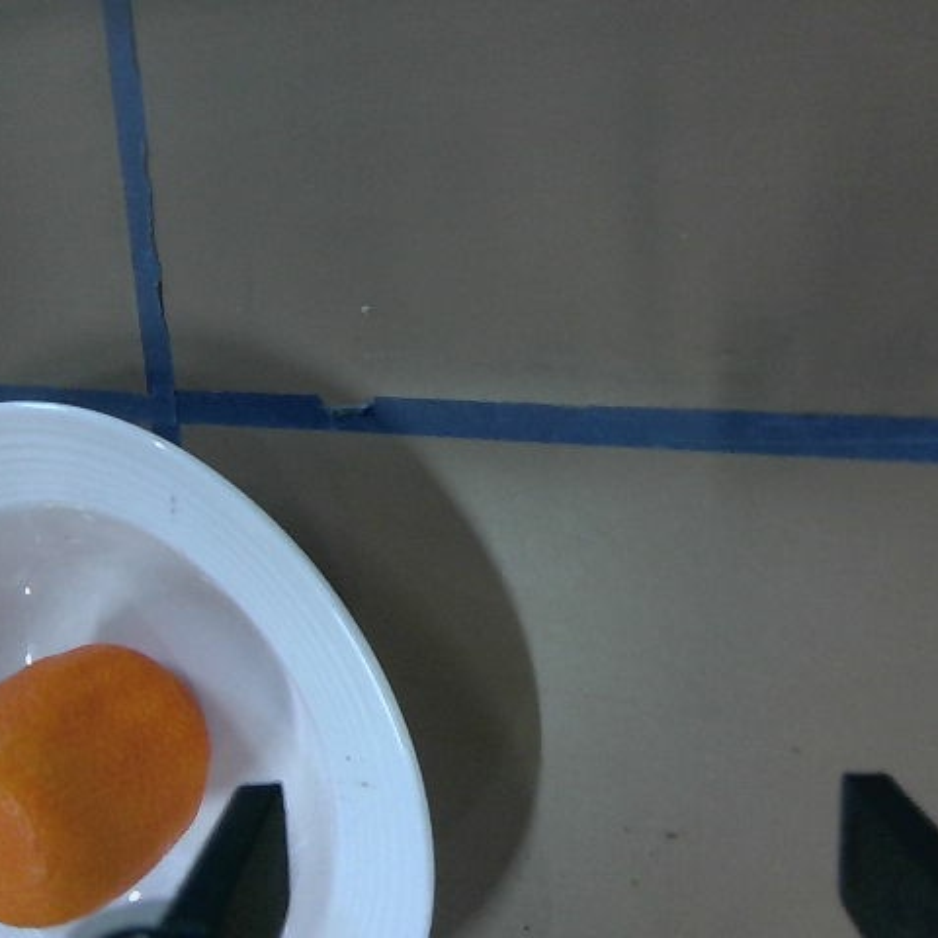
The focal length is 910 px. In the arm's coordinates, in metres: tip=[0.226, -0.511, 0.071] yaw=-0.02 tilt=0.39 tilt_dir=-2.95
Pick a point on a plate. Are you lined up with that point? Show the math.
Plate: at (32, 532)
Going straight down, the gripper lands at: (650, 642)
Error right in the image: about -0.182 m
Error up in the image: about 0.020 m
Image right, in the arm's axes = (cos(yaw), sin(yaw)) = (cos(-0.02), sin(-0.02)) = (1.000, -0.020)
Image up, in the arm's axes = (-sin(yaw), cos(yaw)) = (0.020, 1.000)
Move = error right * image right + error up * image up = -0.182 * (1.000, -0.020) + 0.020 * (0.020, 1.000) = (-0.182, 0.024) m
New position = tip + move = (0.226, -0.511) + (-0.182, 0.024) = (0.044, -0.487) m
Distance to move = sqrt((-0.182)^2 + 0.024^2) = 0.184 m
Lined up (within 0.02 m)? 0.184 >= 0.02, so no
